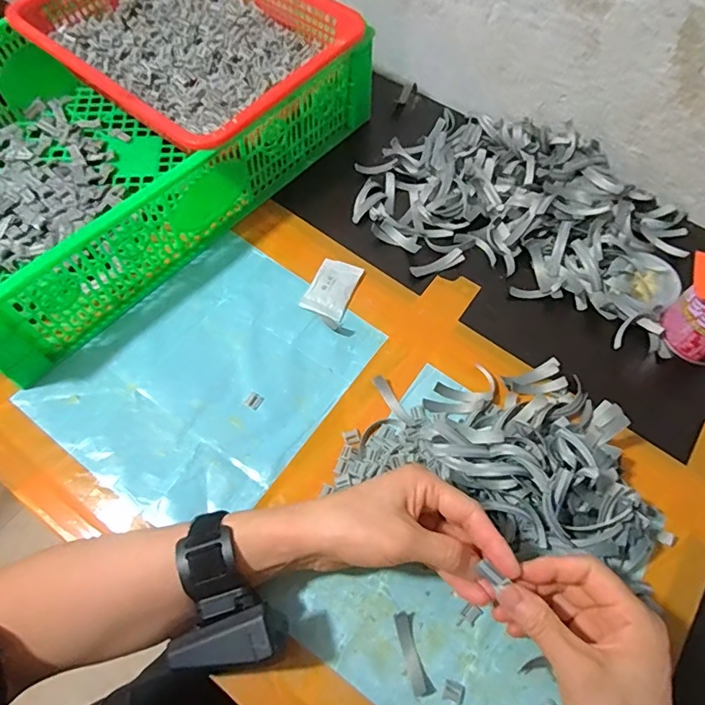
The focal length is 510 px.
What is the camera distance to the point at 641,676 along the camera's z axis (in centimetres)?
26.9

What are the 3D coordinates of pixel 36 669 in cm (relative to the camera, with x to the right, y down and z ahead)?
(-19.5, 19.5, 30.6)

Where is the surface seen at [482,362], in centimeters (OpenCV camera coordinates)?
(11.7, 1.0, 45.3)

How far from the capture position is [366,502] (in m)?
0.317

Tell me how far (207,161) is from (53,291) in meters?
0.167

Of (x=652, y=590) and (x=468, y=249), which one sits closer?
(x=652, y=590)

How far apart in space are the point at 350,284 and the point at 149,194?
0.187 metres

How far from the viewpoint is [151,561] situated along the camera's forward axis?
31.3 cm

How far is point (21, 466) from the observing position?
0.400 m

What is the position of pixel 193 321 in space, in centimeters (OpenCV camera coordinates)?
(-14.5, -2.8, 46.2)

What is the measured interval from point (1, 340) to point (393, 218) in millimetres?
361

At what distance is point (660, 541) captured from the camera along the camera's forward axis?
375mm

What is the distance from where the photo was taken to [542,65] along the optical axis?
0.526 metres

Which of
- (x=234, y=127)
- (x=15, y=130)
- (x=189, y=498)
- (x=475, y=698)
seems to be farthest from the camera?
(x=15, y=130)

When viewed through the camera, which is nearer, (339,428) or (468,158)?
(339,428)

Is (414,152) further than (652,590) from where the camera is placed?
Yes

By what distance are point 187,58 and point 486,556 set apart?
575mm

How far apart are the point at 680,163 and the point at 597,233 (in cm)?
11.7

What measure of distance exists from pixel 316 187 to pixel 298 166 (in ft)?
0.128

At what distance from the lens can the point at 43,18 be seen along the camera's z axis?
20.96 inches

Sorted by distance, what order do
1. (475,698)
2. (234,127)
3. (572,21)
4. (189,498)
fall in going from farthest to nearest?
(572,21)
(234,127)
(189,498)
(475,698)

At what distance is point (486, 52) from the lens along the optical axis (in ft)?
1.807

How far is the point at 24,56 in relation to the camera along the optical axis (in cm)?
53.2
